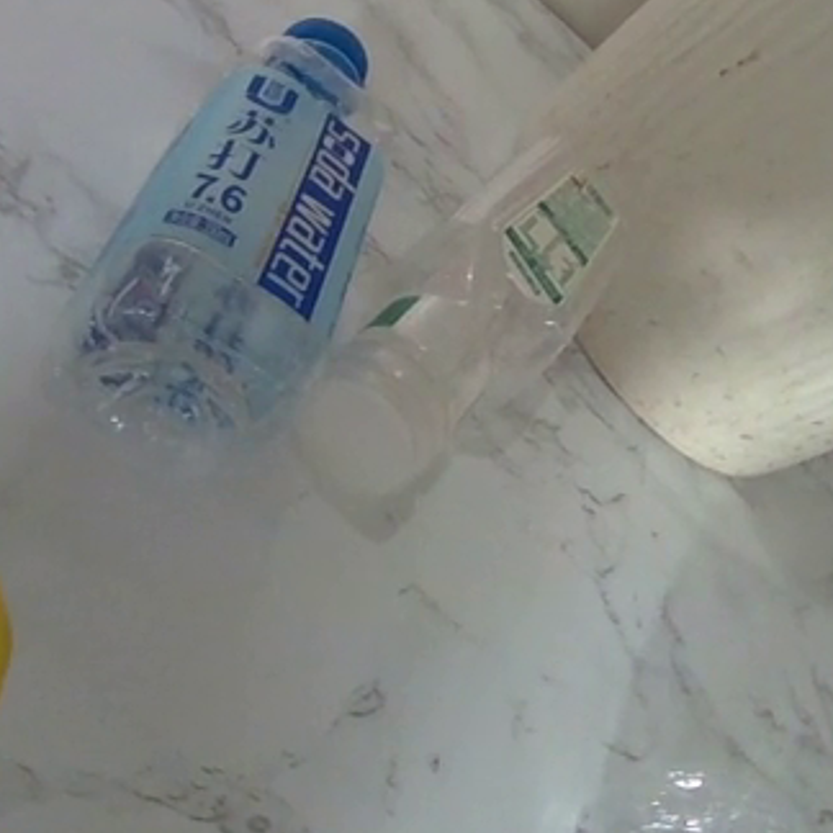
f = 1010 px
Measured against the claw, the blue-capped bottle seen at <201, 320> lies left.
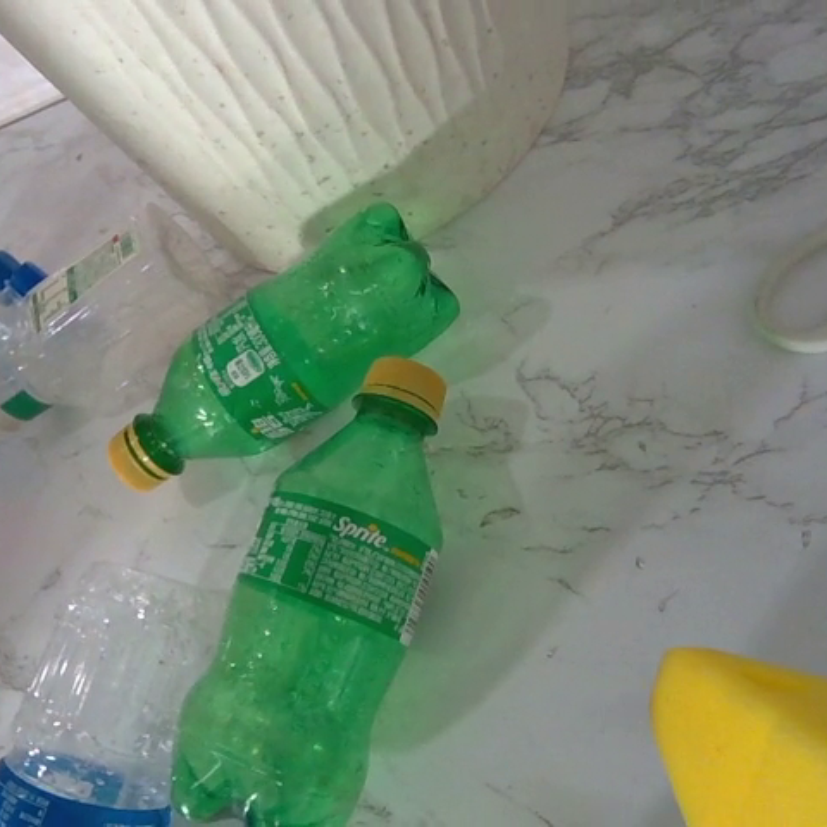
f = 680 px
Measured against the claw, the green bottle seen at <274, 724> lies left.
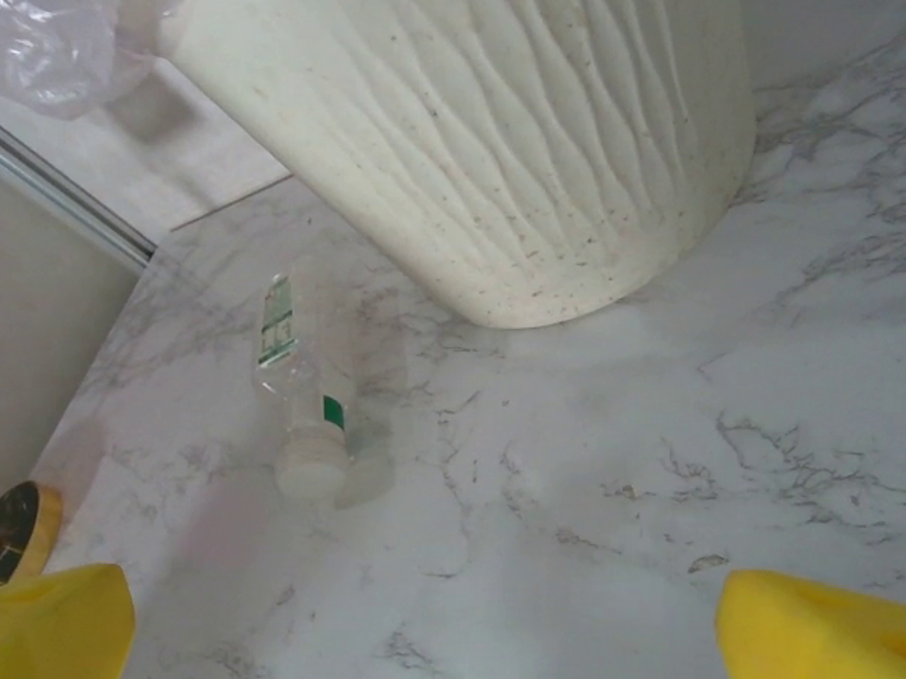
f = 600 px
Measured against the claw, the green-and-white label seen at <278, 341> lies left.
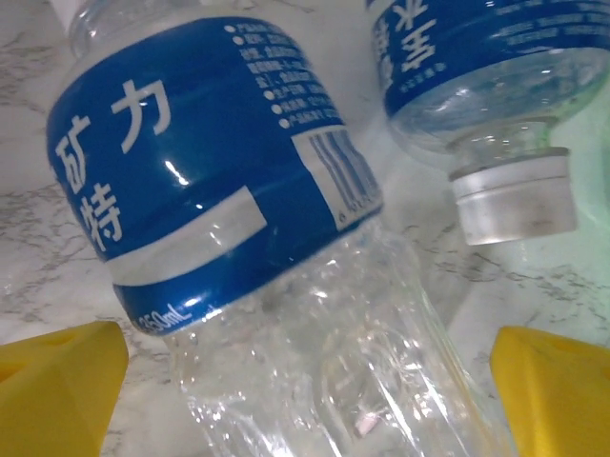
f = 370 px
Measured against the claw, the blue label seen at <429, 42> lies right.
